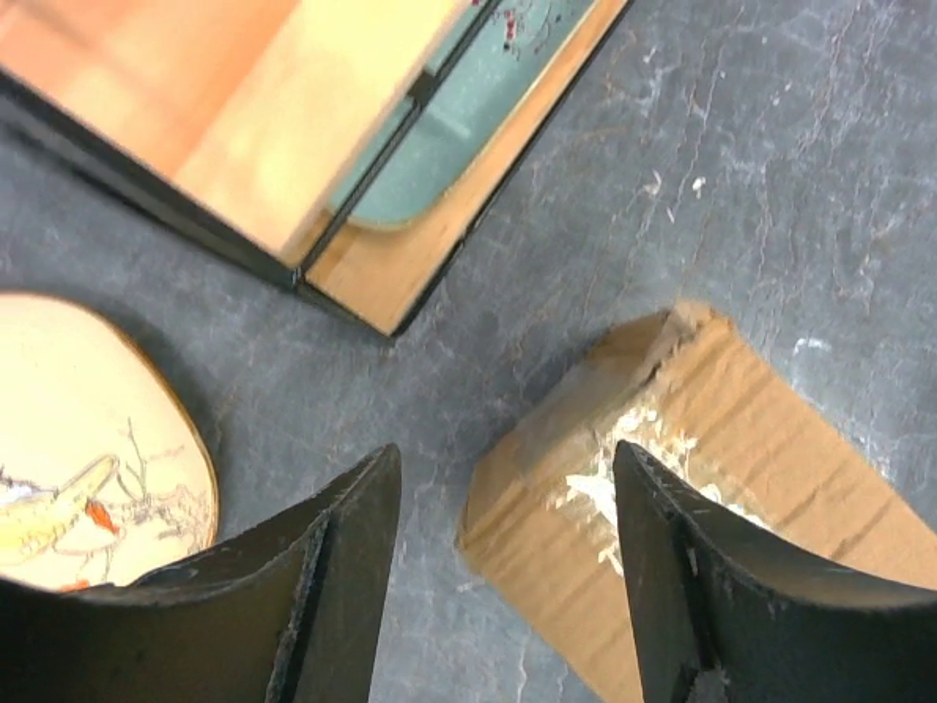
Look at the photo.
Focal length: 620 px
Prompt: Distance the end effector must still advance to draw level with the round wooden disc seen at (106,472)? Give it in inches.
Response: Around 3.4 in to go.

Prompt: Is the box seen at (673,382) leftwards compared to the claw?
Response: No

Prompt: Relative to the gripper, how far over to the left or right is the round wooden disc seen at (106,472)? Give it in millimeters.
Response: I'd say 209 mm left.

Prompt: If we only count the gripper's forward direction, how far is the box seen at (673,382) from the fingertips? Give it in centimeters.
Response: Around 4.2 cm forward.

